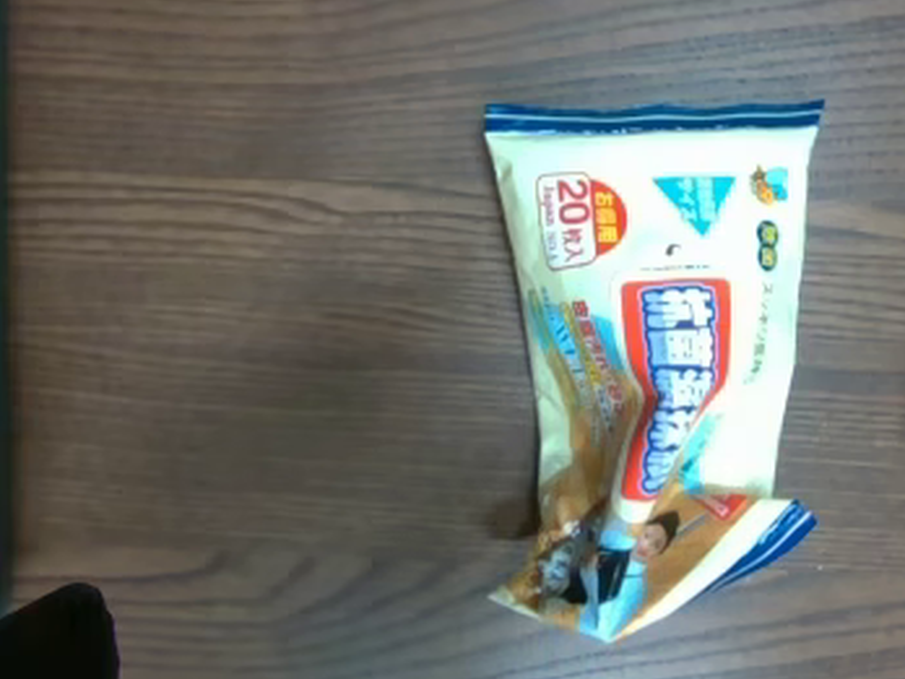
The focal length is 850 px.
[request] From where this photo was taken, how far away is the snack pouch at (651, 191)? A rough figure will do. Reply in plain English.
[reply] The snack pouch at (651, 191) lies at roughly 33 cm from the camera.
[request] Align with the snack pouch at (651, 191): left or right? Reply in plain English.
[reply] The side of the gripper that the snack pouch at (651, 191) is on is the right.
